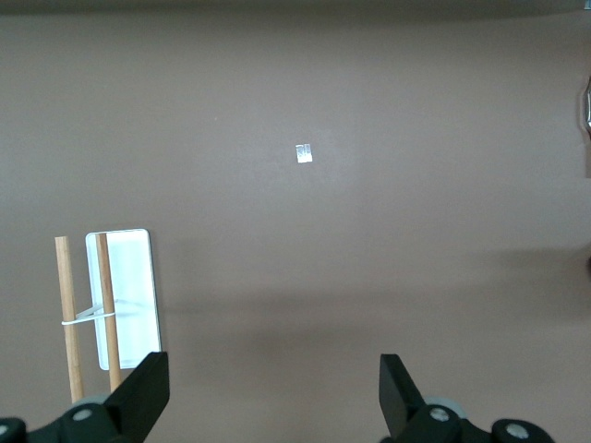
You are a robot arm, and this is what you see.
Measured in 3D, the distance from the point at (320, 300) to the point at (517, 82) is 506 mm.
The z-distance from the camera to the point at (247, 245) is 620 mm.
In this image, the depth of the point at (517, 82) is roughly 610 mm.
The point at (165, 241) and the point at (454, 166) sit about 516 mm from each other.
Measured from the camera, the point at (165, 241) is 618 mm away.
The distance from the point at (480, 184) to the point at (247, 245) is 417 mm.
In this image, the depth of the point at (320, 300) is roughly 626 mm.
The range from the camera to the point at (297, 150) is 612 mm.
